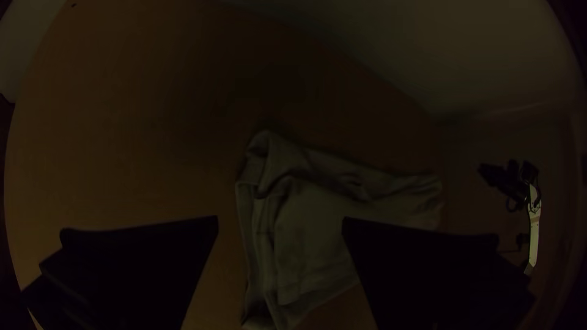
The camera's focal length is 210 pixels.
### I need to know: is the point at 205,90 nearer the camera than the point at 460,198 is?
Yes

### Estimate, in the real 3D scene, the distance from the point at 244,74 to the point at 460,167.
1.01 m

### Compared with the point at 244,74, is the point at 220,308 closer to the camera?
Yes

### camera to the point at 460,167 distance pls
0.71 m

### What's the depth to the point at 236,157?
0.21 m

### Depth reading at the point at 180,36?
0.19 m

